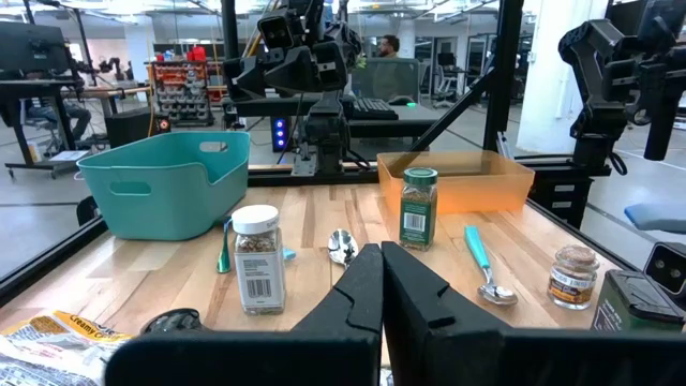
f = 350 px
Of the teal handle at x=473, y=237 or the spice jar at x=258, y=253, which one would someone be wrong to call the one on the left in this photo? the teal handle
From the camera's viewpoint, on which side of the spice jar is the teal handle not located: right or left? left
